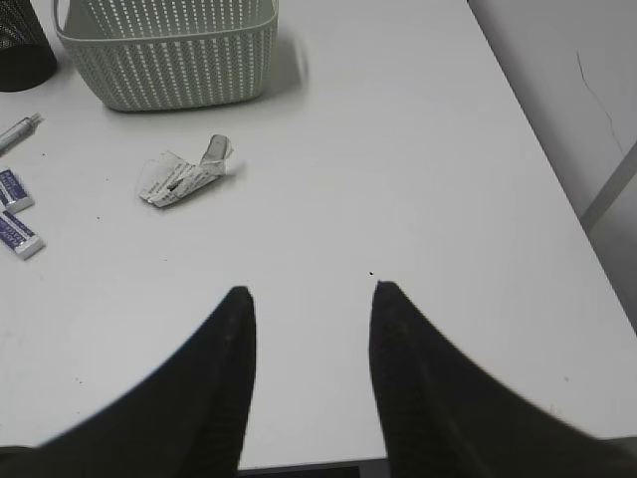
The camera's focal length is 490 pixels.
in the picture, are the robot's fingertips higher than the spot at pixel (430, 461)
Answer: Yes
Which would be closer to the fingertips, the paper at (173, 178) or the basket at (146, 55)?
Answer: The paper
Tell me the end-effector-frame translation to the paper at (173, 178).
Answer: Left by 12.0 cm, down by 7.2 cm, forward by 31.3 cm
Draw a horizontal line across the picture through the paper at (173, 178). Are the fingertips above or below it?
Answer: Below
